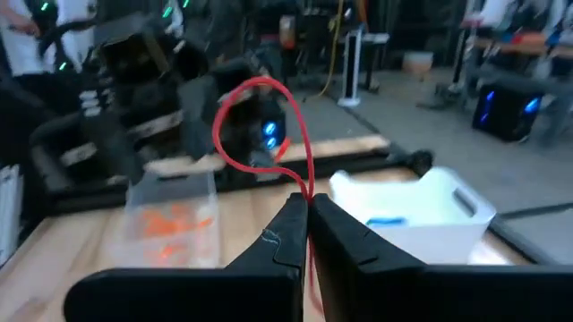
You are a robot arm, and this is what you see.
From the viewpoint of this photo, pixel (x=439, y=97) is 4.028 metres away.
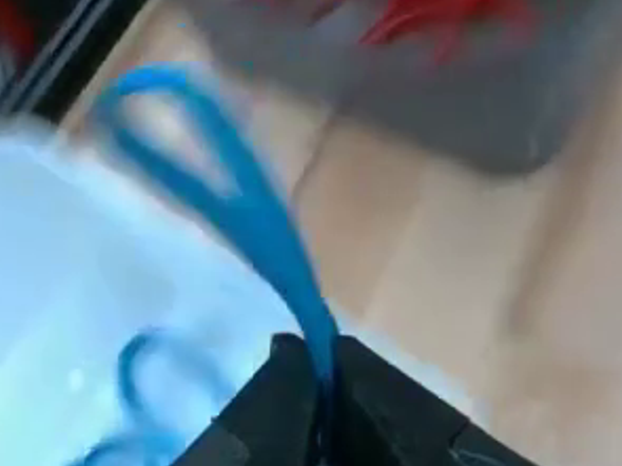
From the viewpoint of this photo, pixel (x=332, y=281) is 0.265 metres away.
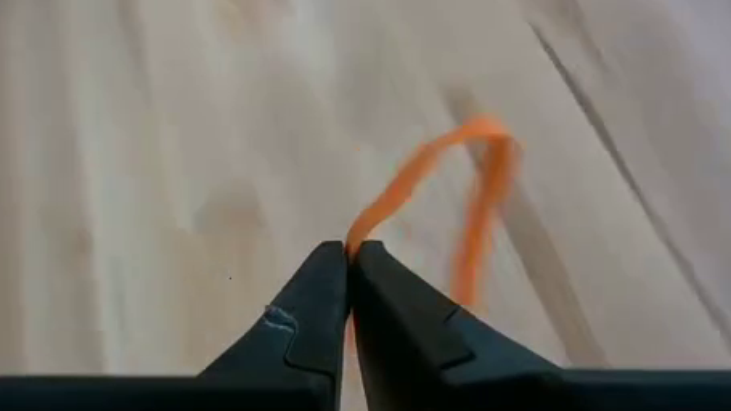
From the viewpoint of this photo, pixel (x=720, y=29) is 0.199 metres away.
